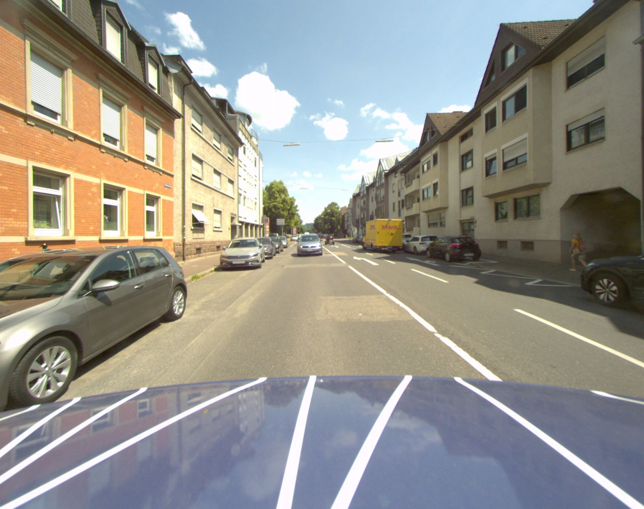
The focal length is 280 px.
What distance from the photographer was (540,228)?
47.0ft

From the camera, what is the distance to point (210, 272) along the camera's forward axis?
12495 millimetres

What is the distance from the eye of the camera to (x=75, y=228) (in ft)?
28.0

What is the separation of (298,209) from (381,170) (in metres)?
28.3

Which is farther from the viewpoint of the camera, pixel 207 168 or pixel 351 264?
pixel 207 168

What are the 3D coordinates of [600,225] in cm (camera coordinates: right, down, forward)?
(1254, -135, 1307)

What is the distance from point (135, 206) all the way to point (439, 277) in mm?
12992

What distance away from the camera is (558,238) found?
13275 mm

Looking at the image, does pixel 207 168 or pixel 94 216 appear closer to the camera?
pixel 94 216

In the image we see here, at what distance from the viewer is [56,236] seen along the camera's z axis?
26.6ft

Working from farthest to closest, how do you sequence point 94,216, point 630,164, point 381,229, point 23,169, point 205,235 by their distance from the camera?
point 381,229, point 205,235, point 630,164, point 94,216, point 23,169

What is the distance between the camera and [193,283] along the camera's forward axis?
33.8 ft

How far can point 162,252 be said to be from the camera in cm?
1330

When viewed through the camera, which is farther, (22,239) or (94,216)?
(94,216)

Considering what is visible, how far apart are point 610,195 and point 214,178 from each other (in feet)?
69.7

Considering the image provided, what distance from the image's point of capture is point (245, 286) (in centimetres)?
935

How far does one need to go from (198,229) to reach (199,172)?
3.82m

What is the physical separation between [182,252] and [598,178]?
1906 centimetres

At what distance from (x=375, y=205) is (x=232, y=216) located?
33235 mm

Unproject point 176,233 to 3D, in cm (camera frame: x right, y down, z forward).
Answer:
(-766, -111, 1456)

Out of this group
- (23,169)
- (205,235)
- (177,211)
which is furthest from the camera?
(205,235)

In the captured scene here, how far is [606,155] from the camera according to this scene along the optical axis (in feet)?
35.5

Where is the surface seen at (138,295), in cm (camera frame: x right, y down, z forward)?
(-266, 58, 404)
